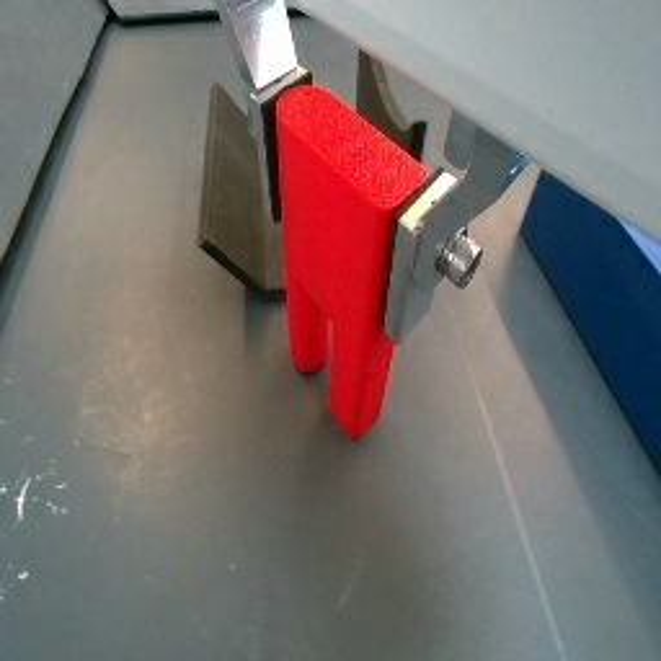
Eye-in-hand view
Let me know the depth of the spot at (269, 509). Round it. Maybe 7 in.
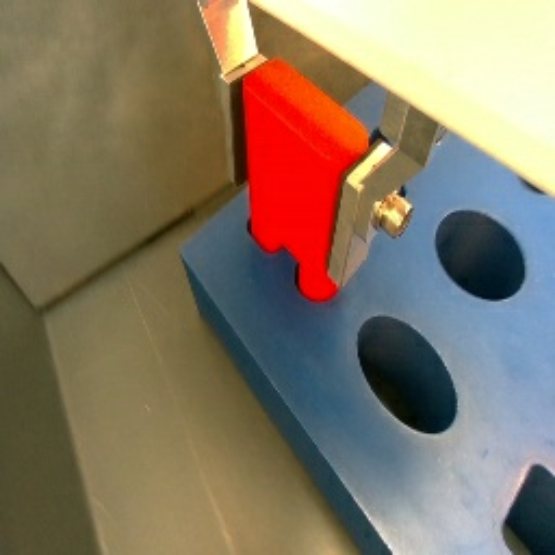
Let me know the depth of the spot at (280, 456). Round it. Maybe 7 in.
